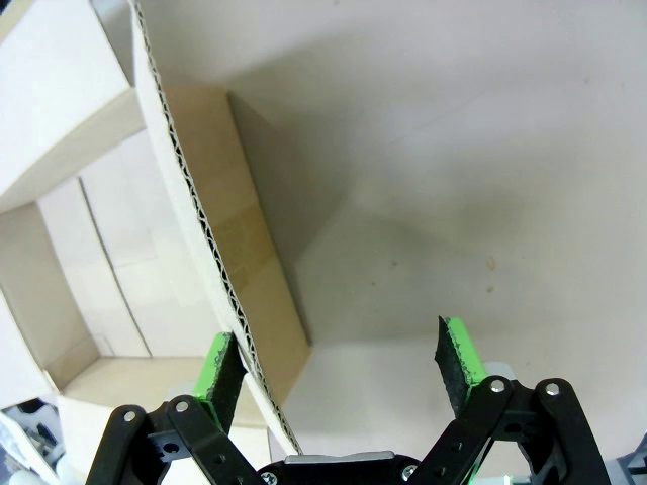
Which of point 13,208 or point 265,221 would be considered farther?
point 13,208

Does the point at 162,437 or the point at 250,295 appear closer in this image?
the point at 162,437

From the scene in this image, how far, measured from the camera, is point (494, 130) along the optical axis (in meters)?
0.24

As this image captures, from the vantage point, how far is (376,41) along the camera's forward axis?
0.24m

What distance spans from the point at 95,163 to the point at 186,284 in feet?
0.57

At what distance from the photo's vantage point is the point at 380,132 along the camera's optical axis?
264 millimetres

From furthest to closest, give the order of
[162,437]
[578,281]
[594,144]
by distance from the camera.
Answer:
[578,281] > [594,144] > [162,437]

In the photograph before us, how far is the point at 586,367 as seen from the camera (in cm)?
27.5

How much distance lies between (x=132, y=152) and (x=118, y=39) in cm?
12.1

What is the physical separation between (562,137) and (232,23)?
277 mm

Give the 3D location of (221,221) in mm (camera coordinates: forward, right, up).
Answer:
(250, -71, 20)

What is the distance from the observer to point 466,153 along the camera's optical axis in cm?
25.1

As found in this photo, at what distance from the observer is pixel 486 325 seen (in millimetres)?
292

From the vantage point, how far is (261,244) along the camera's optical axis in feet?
0.98

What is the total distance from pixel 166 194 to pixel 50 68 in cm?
16.6

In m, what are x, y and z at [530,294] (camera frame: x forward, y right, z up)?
(0.271, 0.171, -0.036)

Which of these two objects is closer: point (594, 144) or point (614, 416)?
point (594, 144)

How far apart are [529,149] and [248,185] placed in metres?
0.22

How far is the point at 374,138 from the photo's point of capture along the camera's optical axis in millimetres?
266

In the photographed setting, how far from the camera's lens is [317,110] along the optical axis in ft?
0.89

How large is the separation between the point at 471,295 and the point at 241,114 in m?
0.24

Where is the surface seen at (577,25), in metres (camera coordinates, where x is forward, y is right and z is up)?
(0.188, 0.187, 0.166)

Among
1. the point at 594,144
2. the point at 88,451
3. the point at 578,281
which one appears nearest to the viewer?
the point at 594,144
